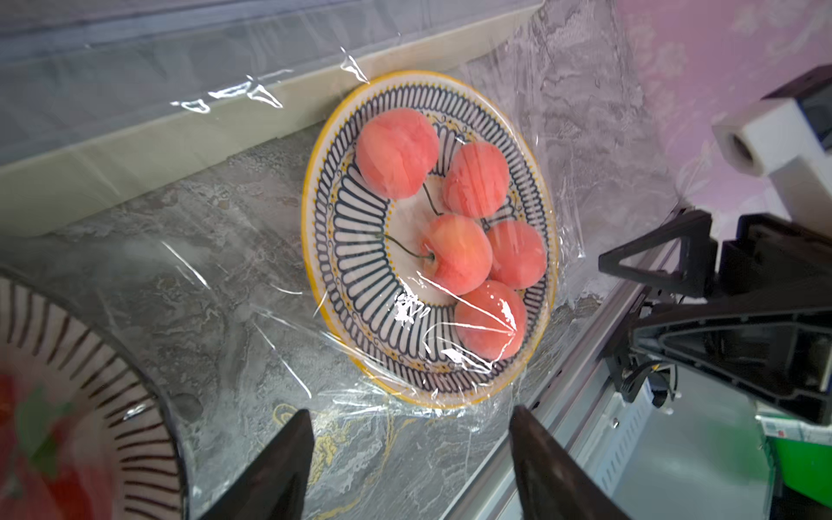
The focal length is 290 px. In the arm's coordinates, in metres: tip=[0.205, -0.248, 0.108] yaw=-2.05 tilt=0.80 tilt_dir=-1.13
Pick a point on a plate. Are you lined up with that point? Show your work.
Plate: at (360, 278)
Spot straight below the gripper: (328, 364)
Gap right in the picture ≈ 0.015 m
Gap up in the picture ≈ 0.049 m
Picture right, in the arm's axes = (cos(yaw), sin(yaw)) = (cos(-2.05), sin(-2.05)) = (-0.461, -0.887)
Picture up, in the arm's axes = (-sin(yaw), cos(yaw)) = (0.887, -0.461)
Move = gap right · picture right + gap up · picture up = 0.015 · (-0.461, -0.887) + 0.049 · (0.887, -0.461) = (0.037, -0.036) m
Goal = tip + move = (0.205, -0.248) + (0.037, -0.036) = (0.242, -0.284) m
Distance to move = √(0.037² + (-0.036)²) = 0.052 m
Lined up (within 0.02 m)? 0.052 ≥ 0.02, so no
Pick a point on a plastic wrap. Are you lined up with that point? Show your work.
Plastic wrap: at (252, 293)
Spot straight below the gripper: (328, 364)
Gap right in the picture ≈ -0.043 m
Gap up in the picture ≈ 0.040 m
Picture right, in the arm's axes = (cos(yaw), sin(yaw)) = (cos(-2.05), sin(-2.05)) = (-0.461, -0.887)
Picture up, in the arm's axes = (-sin(yaw), cos(yaw)) = (0.887, -0.461)
Move = gap right · picture right + gap up · picture up = -0.043 · (-0.461, -0.887) + 0.040 · (0.887, -0.461) = (0.055, 0.020) m
Goal = tip + move = (0.205, -0.248) + (0.055, 0.020) = (0.260, -0.228) m
Distance to move = √(0.055² + 0.020²) = 0.059 m
Lined up (within 0.02 m)? 0.059 ≥ 0.02, so no
